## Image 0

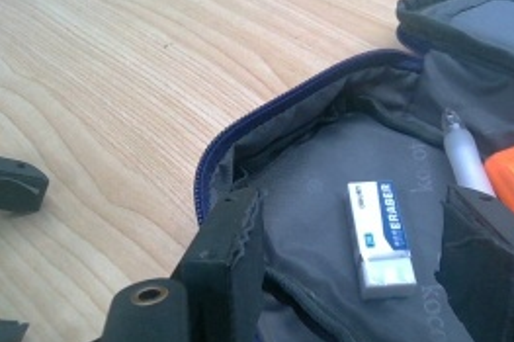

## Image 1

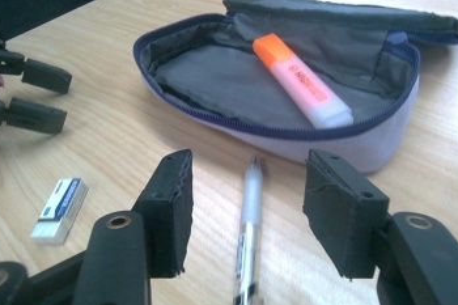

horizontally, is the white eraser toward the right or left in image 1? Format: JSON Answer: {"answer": "left"}
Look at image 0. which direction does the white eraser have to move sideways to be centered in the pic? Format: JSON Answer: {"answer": "left"}
